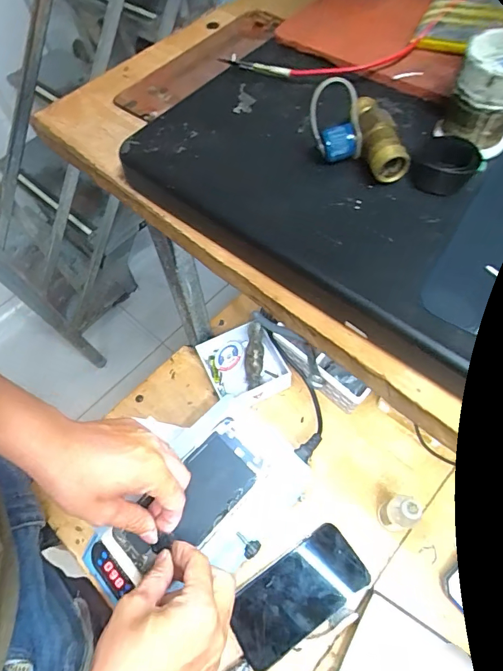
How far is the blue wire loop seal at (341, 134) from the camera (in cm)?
19.7
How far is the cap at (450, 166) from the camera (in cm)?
19.0
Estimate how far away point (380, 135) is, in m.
0.18
